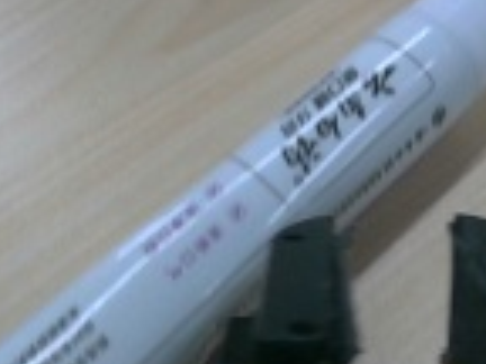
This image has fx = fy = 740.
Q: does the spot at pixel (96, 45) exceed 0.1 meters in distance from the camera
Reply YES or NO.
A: YES
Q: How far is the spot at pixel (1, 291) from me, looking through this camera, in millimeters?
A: It's about 184 millimeters away.
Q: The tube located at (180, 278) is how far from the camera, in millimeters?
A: Roughly 146 millimeters.
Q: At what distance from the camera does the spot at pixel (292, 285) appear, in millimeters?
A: 88 millimeters, roughly.
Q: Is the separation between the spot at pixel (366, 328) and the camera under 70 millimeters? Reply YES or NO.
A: NO
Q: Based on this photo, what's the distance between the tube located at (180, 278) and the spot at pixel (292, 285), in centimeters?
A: Roughly 6.1 centimeters in a straight line.
